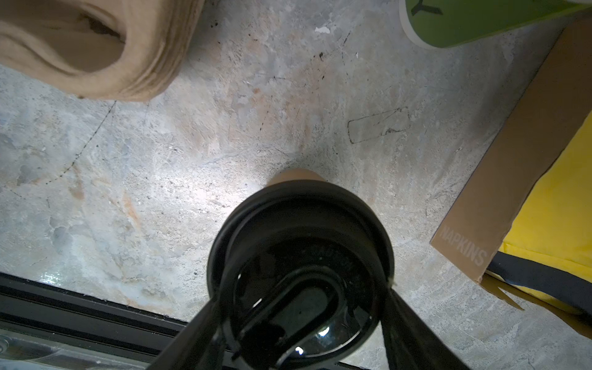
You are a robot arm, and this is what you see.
**Question:** Less than 30 centimeters from the camera: is that where the spot at <305, 126> is?
**Answer:** Yep.

**Question:** So how far away from us is the spot at <304, 218> in this picture? [cm] Tell me briefly.
**Answer:** Maybe 8.2 centimeters.

**Question:** Report the depth value at the spot at <73, 154>. [cm] Tell me briefly.
**Answer:** The spot at <73, 154> sits about 16.8 centimeters away.

